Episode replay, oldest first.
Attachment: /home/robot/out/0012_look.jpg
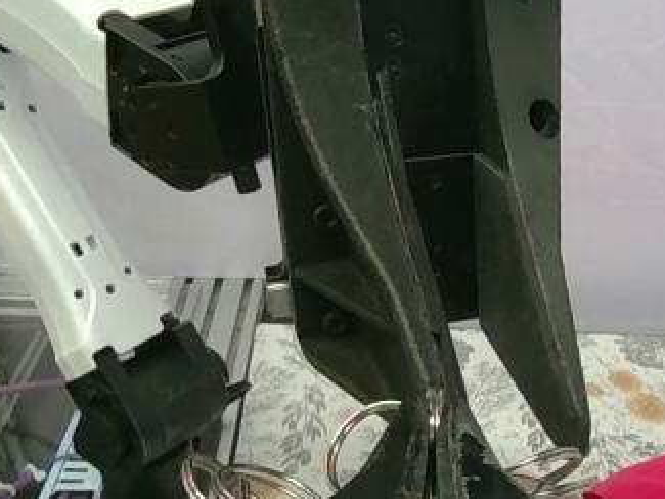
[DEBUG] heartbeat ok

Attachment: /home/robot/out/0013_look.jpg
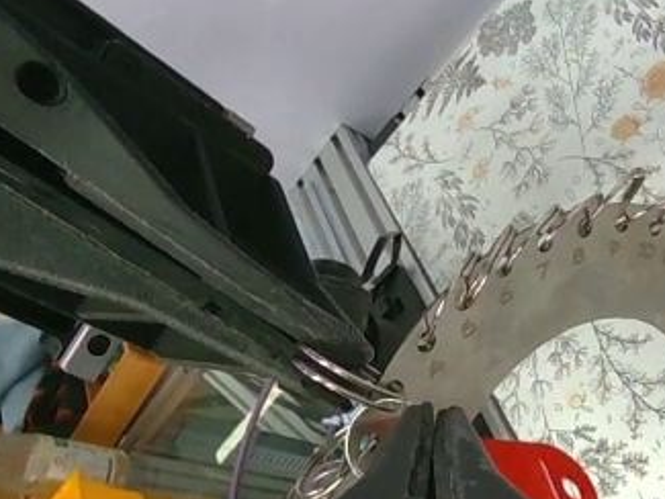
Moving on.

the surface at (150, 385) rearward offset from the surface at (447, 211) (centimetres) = 26.6
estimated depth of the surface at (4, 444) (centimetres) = 84.4
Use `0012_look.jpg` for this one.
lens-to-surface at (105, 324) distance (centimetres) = 48.7
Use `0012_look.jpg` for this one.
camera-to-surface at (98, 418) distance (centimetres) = 49.5
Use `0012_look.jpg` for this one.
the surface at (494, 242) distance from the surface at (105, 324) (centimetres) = 34.2
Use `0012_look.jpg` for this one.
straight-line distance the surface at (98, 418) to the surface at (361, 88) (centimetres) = 37.1
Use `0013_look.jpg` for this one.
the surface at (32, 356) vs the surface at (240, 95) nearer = surface at (240, 95)
